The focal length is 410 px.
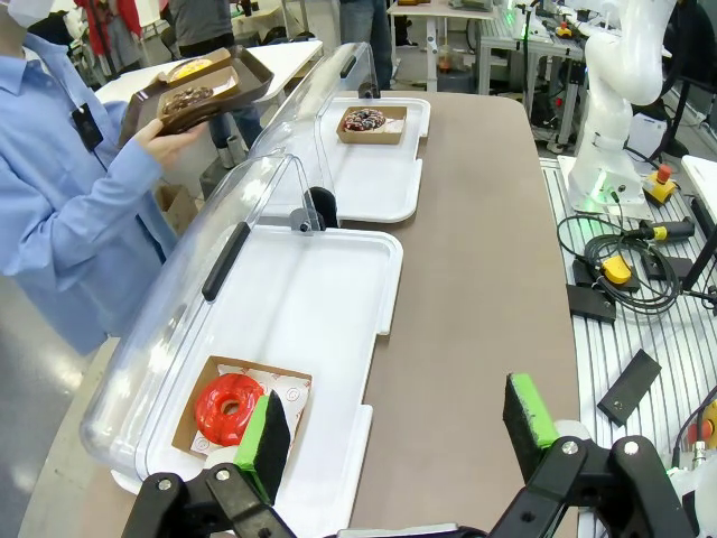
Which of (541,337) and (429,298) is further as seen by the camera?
(429,298)

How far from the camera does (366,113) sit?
0.861 meters

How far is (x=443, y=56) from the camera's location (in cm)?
238.3

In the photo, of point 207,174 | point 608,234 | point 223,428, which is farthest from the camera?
point 207,174

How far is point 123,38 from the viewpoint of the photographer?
94.36 inches

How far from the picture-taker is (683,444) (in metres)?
0.467

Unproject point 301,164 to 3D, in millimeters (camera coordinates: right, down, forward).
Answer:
(-76, -152, 540)

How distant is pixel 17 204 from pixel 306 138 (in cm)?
46.2

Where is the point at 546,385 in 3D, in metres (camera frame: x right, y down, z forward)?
(0.236, 0.138, 0.459)

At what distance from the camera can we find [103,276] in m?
0.614

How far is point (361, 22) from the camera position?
80.45 inches

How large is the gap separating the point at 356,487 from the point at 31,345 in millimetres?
2119

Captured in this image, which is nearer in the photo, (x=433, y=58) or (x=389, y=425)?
(x=389, y=425)

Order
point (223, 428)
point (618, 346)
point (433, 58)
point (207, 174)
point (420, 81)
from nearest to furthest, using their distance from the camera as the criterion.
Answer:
point (223, 428), point (618, 346), point (207, 174), point (433, 58), point (420, 81)

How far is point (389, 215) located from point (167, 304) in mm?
386

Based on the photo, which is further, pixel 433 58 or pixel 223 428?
pixel 433 58

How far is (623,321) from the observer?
2.160 ft

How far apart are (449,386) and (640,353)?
41.2 centimetres

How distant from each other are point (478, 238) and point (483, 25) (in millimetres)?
2029

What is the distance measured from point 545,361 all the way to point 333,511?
1.045ft

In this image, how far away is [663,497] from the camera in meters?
0.069

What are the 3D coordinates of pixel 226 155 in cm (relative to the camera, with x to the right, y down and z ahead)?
(-59.4, -54.4, 172.8)

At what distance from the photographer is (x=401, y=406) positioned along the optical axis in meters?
0.463
